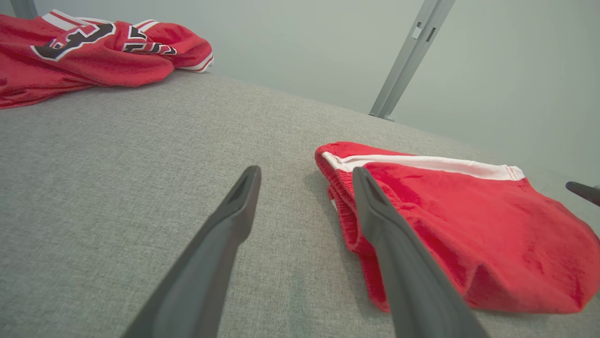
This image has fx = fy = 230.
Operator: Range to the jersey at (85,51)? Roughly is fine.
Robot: 0.22 m or so.
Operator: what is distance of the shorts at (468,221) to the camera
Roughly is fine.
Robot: It's 0.19 m away.
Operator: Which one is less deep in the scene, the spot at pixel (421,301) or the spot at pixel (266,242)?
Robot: The spot at pixel (421,301), it seems.
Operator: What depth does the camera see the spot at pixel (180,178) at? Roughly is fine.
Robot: It's roughly 0.18 m from the lens.
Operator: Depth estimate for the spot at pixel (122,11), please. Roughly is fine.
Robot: Maybe 0.56 m.
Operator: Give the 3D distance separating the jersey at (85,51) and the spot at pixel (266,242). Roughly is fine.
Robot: ~0.26 m
